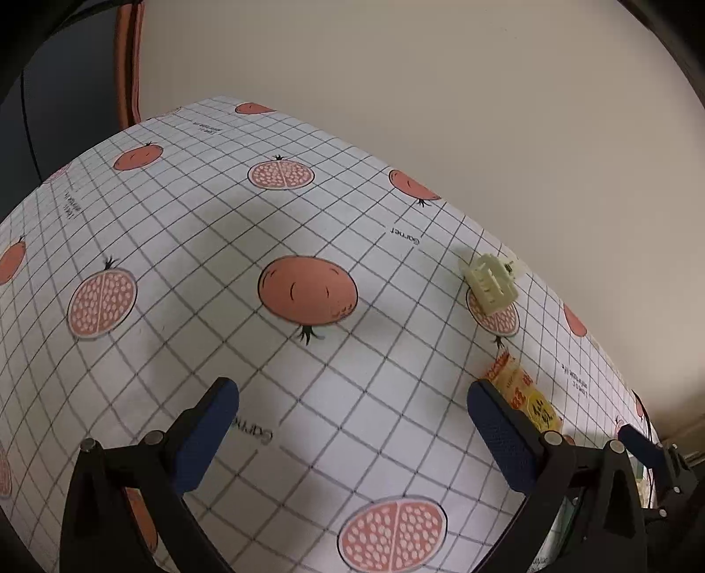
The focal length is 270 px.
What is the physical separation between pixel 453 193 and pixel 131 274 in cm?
38.2

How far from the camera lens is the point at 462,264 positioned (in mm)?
262

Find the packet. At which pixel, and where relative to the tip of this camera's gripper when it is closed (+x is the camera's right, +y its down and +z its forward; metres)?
(526, 397), offset (0.135, 0.037, 0.037)

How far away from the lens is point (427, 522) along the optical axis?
127 millimetres

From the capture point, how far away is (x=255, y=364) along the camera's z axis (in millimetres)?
155

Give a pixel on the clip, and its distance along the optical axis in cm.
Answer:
(489, 282), 23.2 cm

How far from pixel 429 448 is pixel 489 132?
367 millimetres

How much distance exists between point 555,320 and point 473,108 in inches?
11.58

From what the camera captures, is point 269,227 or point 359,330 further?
point 269,227

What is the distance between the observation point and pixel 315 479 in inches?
5.09

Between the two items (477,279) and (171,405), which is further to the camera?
(477,279)

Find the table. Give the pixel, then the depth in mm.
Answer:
(308, 211), 238 mm

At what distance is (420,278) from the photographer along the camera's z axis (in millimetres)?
232

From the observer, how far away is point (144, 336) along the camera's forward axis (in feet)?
0.46

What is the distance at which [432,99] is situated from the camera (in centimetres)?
28.1

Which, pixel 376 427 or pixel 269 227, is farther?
pixel 269 227

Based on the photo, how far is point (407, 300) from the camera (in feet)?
0.71

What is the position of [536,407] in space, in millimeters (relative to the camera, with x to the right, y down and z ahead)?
(146, 81, 165)

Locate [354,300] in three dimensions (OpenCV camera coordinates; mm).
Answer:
(2, -2, 201)

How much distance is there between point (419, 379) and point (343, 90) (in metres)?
0.41
